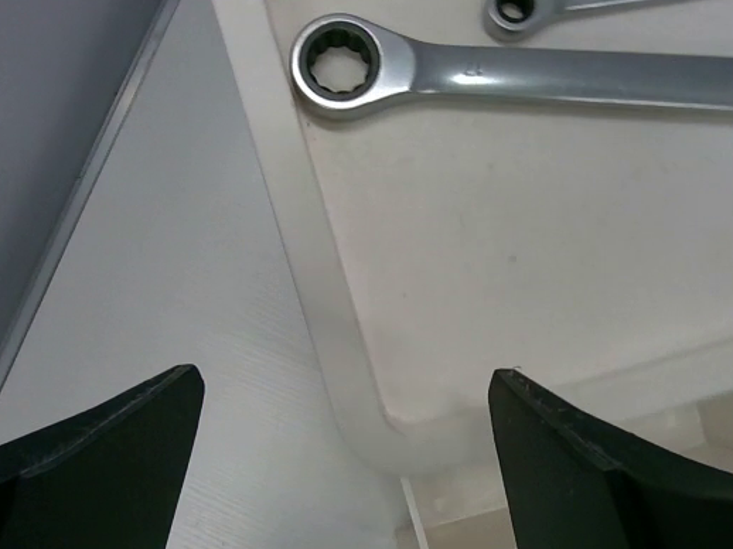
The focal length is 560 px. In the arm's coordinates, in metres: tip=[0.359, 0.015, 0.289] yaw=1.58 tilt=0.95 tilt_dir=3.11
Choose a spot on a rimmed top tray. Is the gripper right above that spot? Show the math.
Rimmed top tray: pixel (329, 336)
Where the gripper would land: (341, 375)
Gap right in the image ≈ -0.004 m
Gap up in the image ≈ 0.012 m
Image right, in the arm's axes = (cos(yaw), sin(yaw)) = (cos(1.58), sin(1.58)) = (-0.009, 1.000)
Image up, in the arm's axes = (-sin(yaw), cos(yaw)) = (-1.000, -0.009)
Move = gap right × image right + gap up × image up = -0.004 × (-0.009, 1.000) + 0.012 × (-1.000, -0.009) = (-0.012, -0.004) m
New position = tip + move = (0.359, 0.015) + (-0.012, -0.004) = (0.347, 0.011) m
Distance to move = √((-0.012)² + (-0.004)²) = 0.013 m
Lined up (within 0.02 m)? 0.013 < 0.02, so yes
